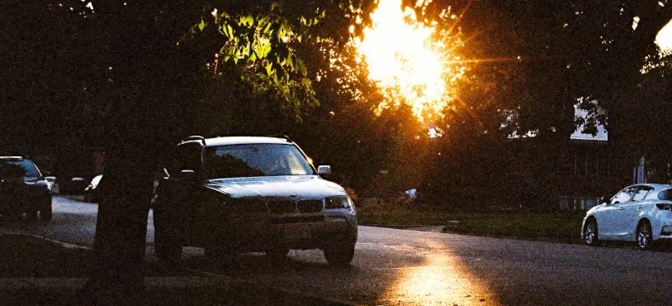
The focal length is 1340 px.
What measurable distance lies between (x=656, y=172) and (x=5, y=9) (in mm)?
38151

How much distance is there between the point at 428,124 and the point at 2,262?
44.9 meters

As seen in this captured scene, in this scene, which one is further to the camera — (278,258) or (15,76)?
(278,258)

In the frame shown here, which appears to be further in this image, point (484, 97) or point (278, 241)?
point (484, 97)

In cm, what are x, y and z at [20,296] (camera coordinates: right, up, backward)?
(-313, -143, -1358)

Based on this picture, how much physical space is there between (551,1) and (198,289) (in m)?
5.52

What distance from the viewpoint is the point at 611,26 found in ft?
47.2

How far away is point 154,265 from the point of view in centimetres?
1920

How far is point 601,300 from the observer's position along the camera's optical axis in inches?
574

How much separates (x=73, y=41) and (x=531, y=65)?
29.3 feet

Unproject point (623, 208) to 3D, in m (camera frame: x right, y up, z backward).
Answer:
(6.03, -1.17, -27.85)

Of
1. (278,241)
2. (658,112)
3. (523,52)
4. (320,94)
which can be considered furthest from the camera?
(320,94)

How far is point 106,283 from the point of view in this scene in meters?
11.7

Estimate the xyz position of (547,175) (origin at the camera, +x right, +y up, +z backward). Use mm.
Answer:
(9322, -995, -58710)

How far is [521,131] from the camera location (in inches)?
2111

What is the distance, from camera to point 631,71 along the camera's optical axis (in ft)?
59.3

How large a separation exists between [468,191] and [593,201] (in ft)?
25.4

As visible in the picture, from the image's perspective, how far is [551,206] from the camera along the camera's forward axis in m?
58.8

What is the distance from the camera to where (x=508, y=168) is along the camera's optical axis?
186ft

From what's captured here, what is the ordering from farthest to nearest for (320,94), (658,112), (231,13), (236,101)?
(320,94) → (658,112) → (236,101) → (231,13)

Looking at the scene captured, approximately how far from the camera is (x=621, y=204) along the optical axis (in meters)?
28.0

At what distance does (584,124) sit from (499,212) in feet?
20.5

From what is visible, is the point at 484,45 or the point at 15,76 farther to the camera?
the point at 484,45
